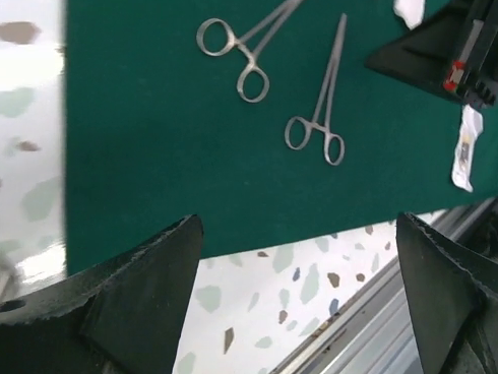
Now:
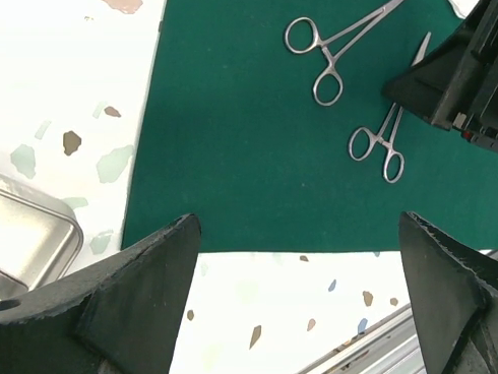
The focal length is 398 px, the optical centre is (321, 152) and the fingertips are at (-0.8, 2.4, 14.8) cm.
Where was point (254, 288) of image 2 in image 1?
[217, 292]
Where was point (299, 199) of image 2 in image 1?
[245, 198]
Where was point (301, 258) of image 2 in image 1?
[259, 254]
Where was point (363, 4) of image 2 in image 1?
out of view
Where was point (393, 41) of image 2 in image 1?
[310, 27]
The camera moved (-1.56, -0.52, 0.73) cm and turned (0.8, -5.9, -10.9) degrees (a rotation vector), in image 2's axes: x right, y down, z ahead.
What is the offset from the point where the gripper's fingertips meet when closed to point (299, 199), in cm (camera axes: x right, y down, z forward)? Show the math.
Same point in image 1: (245, 198)
Lens distortion: small
Without the rotation = (245, 198) rotated by (-0.8, 5.9, 10.9) degrees = (279, 192)
Shift in x = 279 - 299 = -20 px
Pixels from centre = 279 - 321 = -42 px
Depth = (focal length * move right - pixels from centre * move ahead) / shift = (398 * (-1.56) - (-42) * 0.73) / (-20) = (-620.88 - (-30.66)) / (-20) = -590.22 / (-20) = 29.5 cm
Right of the camera = (x - centre x) * depth / focal length = (299 - 321) * 29.5 / 398 = -1.6 cm
Down from the camera = (y - centre y) * depth / focal length = (199 - 152) * 29.5 / 398 = 3.5 cm
Offset = (right, down, depth) - fingertips = (-1.6, 3.5, 29.5) - (-0.8, 2.4, 14.8) = (-0.8, 1.1, 14.7) cm
Would closing now pinch that exact spot? no
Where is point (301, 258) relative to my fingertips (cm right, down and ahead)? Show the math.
Same point in image 1: (259, 254)
Lens distortion: small
Without the rotation = (259, 254) rotated by (-0.8, 5.9, 10.9) degrees = (282, 249)
Shift in x = 282 - 301 = -19 px
Pixels from centre = 282 - 321 = -39 px
Depth = (focal length * move right - pixels from centre * move ahead) / shift = (398 * (-1.56) - (-39) * 0.73) / (-19) = (-620.88 - (-28.47)) / (-19) = -592.41 / (-19) = 31.2 cm
Right of the camera = (x - centre x) * depth / focal length = (301 - 321) * 31.2 / 398 = -1.6 cm
Down from the camera = (y - centre y) * depth / focal length = (258 - 152) * 31.2 / 398 = 8.3 cm
Offset = (right, down, depth) - fingertips = (-1.6, 8.3, 31.2) - (-0.8, 2.4, 14.8) = (-0.8, 5.9, 16.4) cm
Would closing now pinch that exact spot? no
